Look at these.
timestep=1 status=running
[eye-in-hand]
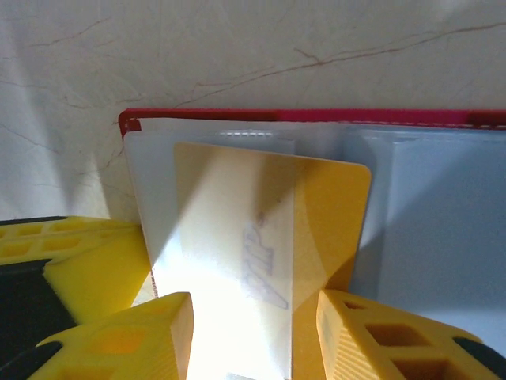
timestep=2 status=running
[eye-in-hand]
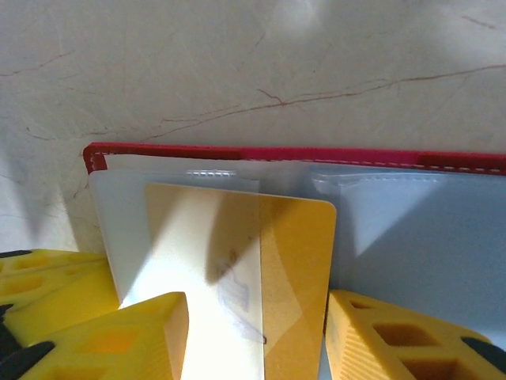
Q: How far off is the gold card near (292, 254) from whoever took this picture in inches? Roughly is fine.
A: 3 inches
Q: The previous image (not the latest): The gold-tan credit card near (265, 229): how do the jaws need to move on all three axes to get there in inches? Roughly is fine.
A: Right by 0 inches, up by 1 inch, forward by 0 inches
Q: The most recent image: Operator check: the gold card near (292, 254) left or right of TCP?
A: Right
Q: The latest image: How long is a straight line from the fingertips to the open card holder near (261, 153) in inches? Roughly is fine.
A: 2 inches
